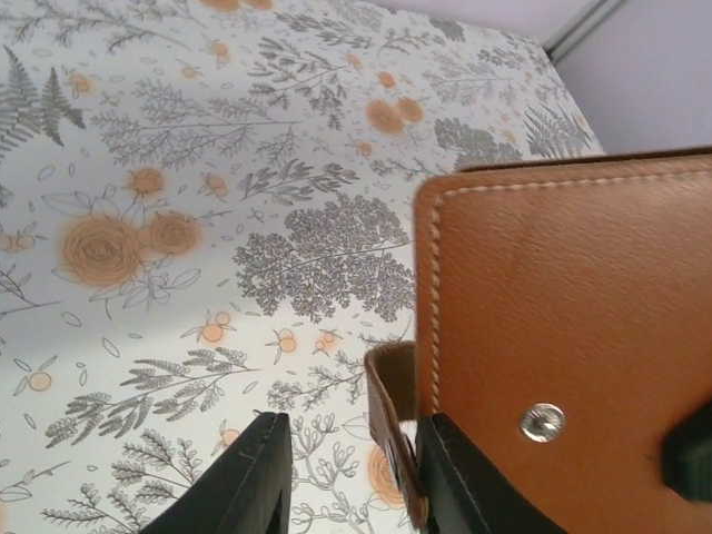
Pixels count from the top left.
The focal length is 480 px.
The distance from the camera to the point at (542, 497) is 10.6 centimetres.
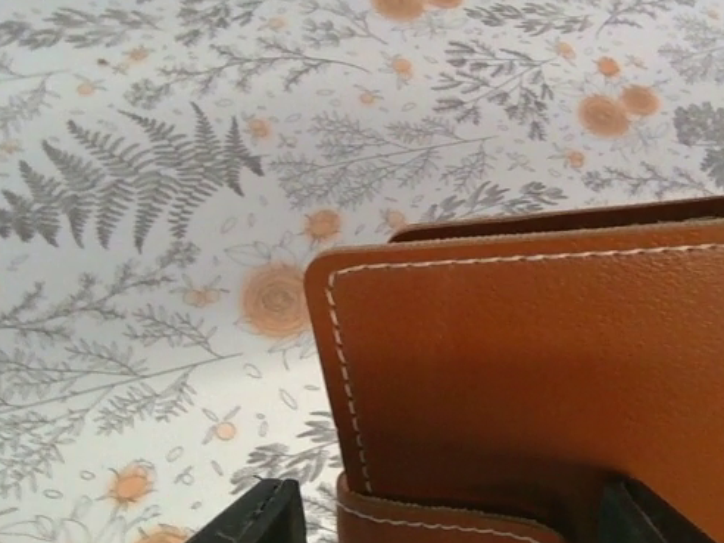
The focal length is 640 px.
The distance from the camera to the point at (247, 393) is 34.3 centimetres.
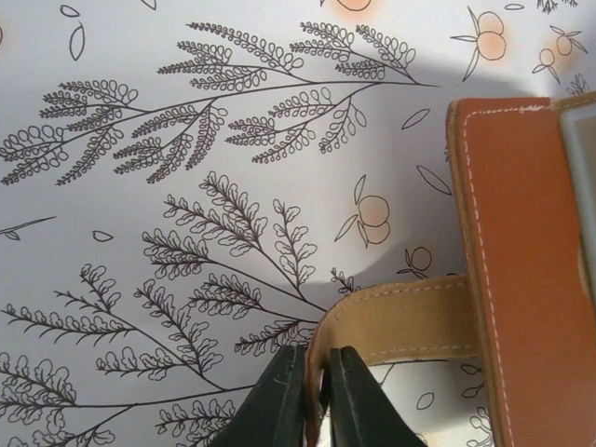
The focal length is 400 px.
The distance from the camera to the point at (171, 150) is 9.7 centimetres.
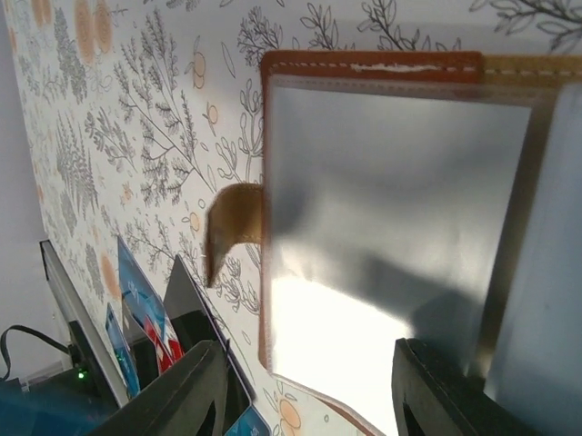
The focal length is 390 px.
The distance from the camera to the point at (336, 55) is 9.7 centimetres.
